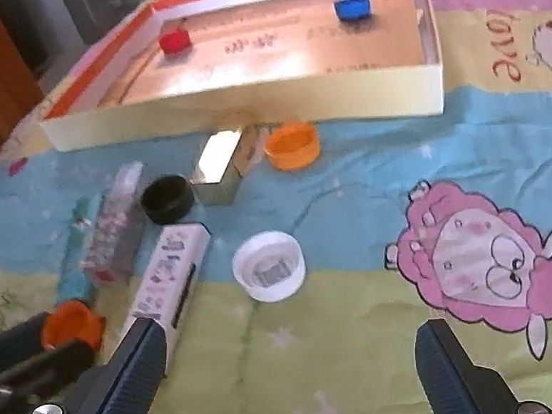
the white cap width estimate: 3 cm
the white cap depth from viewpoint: 19 cm
